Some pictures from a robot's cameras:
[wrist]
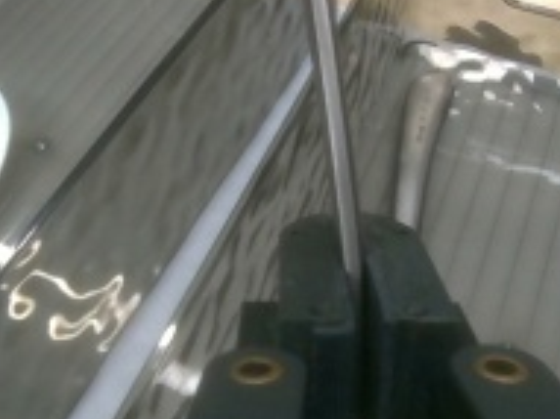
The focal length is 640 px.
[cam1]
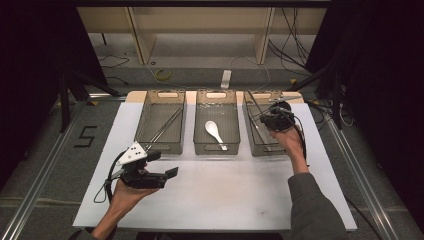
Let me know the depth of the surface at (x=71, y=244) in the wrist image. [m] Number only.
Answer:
0.16
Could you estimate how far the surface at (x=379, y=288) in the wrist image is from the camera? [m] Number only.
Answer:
0.08
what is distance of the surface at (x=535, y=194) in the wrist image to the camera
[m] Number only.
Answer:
0.24
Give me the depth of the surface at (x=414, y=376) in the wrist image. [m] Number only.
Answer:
0.07
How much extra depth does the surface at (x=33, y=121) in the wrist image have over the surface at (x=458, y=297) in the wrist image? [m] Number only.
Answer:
0.05
